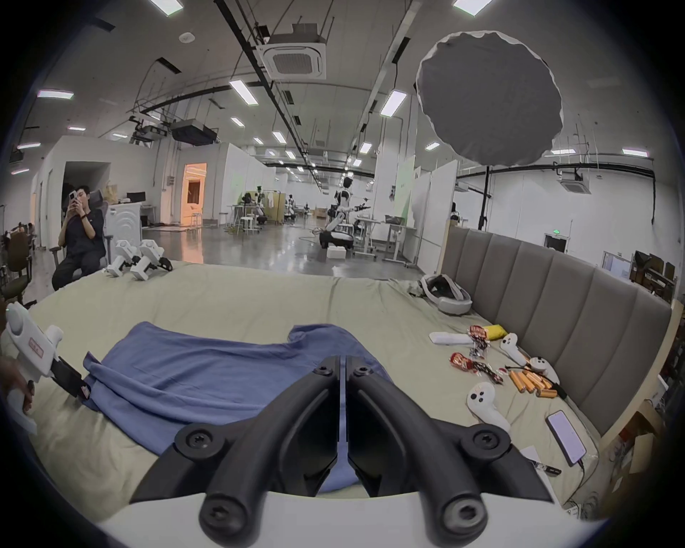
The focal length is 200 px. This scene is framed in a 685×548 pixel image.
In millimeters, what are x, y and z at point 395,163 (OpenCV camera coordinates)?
(1576, -3326, 5386)

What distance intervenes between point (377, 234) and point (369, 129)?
3.911 meters

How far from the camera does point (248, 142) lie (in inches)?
241.60

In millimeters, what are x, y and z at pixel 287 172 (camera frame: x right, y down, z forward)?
(-2037, -3774, 6740)

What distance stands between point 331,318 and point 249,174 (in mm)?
7919

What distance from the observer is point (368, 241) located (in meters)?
4.066

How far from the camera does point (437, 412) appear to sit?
12.18 inches

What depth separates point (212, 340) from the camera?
0.405 meters

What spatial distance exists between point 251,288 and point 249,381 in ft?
1.606

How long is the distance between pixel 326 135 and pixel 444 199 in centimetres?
633.5

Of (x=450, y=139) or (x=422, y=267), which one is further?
(x=422, y=267)

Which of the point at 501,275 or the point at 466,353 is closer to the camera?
the point at 466,353

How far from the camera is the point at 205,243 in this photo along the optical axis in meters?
3.785

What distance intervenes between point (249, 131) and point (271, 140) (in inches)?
36.94

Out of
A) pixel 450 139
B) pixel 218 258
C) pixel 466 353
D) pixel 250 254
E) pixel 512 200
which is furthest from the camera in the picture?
pixel 512 200

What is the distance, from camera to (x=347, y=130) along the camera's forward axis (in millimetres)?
6343

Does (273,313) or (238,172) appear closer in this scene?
(273,313)

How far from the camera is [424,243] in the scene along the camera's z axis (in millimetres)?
3237

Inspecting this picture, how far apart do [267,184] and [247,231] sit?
2828 mm

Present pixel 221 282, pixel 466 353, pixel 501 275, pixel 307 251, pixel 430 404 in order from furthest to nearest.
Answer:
1. pixel 307 251
2. pixel 221 282
3. pixel 501 275
4. pixel 466 353
5. pixel 430 404

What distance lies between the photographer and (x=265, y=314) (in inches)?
23.35

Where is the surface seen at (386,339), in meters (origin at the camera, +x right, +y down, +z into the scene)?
(0.124, 0.184, 0.545)

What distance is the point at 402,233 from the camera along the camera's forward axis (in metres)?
4.177
